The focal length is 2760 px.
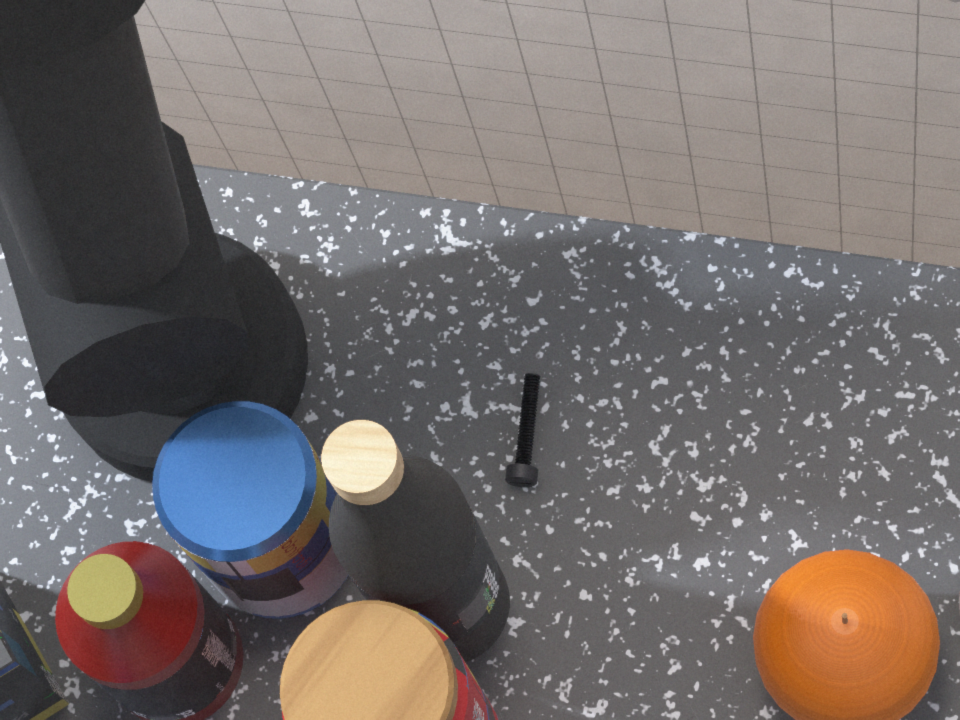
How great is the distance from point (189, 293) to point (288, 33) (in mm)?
404

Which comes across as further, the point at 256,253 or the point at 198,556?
the point at 256,253

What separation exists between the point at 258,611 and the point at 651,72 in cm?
40.2

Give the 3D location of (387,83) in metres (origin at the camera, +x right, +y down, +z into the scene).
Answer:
(-0.054, -0.160, 1.595)

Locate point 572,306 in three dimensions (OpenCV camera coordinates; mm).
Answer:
(45, -26, 1337)

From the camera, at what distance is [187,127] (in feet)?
5.657

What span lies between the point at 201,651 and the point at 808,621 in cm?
27.0

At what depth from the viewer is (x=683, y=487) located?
129.9 centimetres

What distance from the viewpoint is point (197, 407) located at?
1308 millimetres

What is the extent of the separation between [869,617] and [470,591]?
17.3cm

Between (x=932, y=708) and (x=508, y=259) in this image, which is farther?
(x=508, y=259)

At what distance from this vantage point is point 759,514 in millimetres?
1289

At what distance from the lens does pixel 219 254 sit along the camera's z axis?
1.221 m

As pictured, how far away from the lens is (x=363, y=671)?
3.745 ft

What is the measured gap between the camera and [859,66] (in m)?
1.448

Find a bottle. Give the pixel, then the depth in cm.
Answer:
(149, 633), 119.6 cm

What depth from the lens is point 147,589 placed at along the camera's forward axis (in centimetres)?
119.6

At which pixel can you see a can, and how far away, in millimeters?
(250, 508), 1208 millimeters

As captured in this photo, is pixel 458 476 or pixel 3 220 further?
pixel 458 476
